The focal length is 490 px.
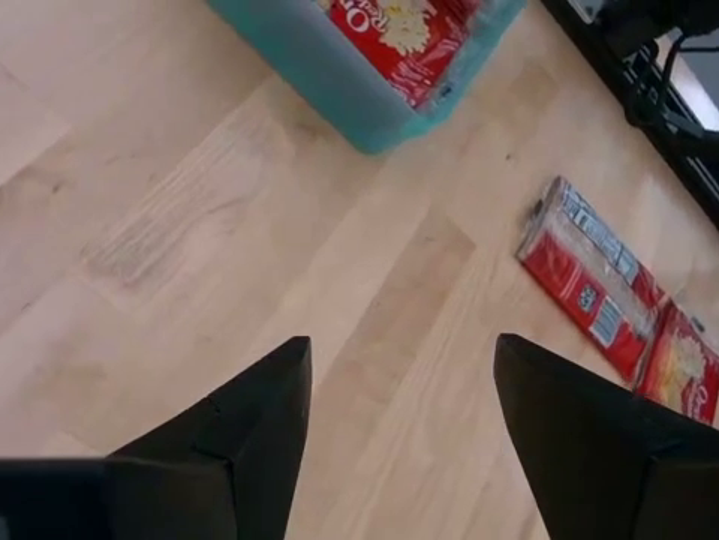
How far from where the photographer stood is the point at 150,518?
41 mm

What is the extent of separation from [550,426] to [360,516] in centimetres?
23.2

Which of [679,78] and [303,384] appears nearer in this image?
[303,384]

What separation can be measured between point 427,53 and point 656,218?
352 millimetres

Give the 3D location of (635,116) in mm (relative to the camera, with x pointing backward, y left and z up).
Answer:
(-509, -292, 162)

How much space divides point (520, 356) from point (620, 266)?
1.330 ft

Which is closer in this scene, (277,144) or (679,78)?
(277,144)

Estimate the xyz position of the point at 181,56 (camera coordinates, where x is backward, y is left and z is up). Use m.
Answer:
(-0.282, 0.103, 0.124)

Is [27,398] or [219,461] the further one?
[27,398]

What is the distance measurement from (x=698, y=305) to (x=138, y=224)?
55.0cm

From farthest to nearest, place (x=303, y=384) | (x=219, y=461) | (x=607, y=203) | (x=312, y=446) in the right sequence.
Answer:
(x=607, y=203)
(x=312, y=446)
(x=303, y=384)
(x=219, y=461)

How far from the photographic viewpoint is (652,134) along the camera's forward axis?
1.718 feet

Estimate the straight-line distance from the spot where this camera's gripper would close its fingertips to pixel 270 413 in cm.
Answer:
4.4

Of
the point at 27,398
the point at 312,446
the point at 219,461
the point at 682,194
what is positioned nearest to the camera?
the point at 219,461

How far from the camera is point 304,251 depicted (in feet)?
0.973

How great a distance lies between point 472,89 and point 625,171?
0.677ft

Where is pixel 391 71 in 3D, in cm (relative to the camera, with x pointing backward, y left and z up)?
(-27.7, -1.8, 11.3)

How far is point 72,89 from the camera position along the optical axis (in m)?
0.249

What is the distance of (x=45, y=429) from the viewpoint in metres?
0.214

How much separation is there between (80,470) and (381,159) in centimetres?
32.1

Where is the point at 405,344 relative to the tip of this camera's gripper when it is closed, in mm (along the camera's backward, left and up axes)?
(-209, -20, -28)

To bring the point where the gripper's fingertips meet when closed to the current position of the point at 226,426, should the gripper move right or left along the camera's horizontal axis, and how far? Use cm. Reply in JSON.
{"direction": "left", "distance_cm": 2.8}

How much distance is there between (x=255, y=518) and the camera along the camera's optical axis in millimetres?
68

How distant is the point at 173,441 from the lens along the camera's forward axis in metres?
0.061

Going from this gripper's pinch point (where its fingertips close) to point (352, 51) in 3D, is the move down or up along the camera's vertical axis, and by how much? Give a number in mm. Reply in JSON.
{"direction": "up", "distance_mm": 140}

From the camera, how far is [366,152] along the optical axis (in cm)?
32.9

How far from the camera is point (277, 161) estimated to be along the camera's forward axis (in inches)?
11.81
